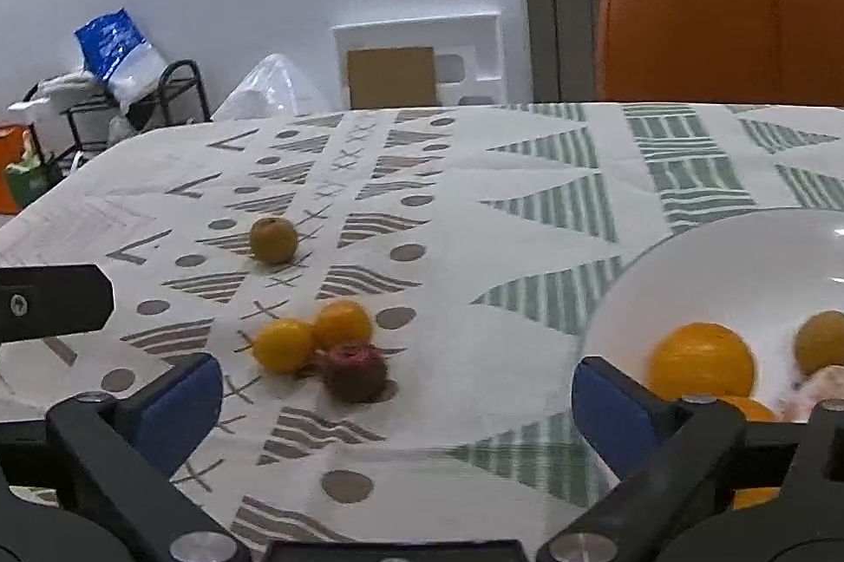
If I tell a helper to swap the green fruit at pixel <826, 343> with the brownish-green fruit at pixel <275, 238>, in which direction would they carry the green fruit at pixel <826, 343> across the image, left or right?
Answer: left
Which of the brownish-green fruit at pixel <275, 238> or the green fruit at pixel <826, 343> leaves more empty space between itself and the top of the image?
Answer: the green fruit
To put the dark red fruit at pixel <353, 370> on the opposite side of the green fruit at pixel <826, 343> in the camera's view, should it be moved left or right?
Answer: right
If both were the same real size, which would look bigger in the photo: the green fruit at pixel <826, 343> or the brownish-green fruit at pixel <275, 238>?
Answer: the green fruit
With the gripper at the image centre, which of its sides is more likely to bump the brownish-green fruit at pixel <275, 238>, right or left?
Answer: left
